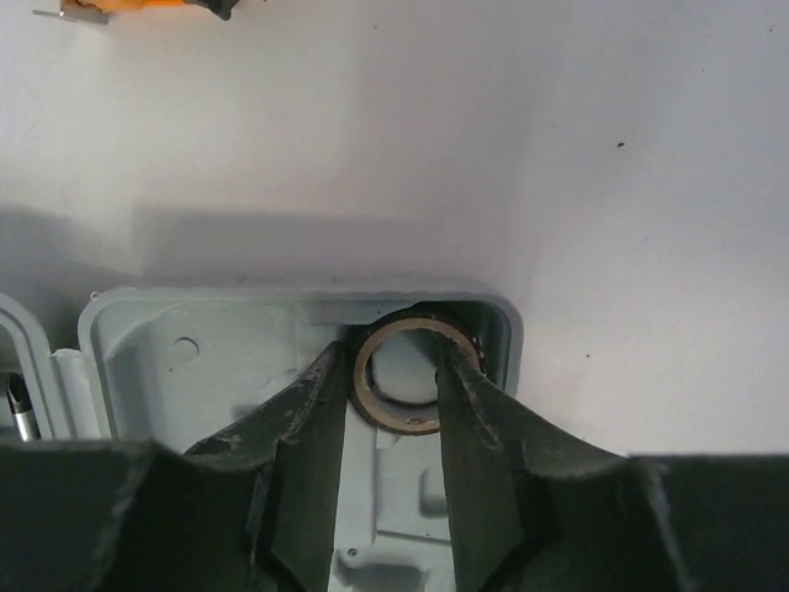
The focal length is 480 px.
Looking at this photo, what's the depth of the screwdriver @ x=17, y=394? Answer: 0.138 m
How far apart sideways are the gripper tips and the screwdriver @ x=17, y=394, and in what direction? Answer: 0.109 m to the left
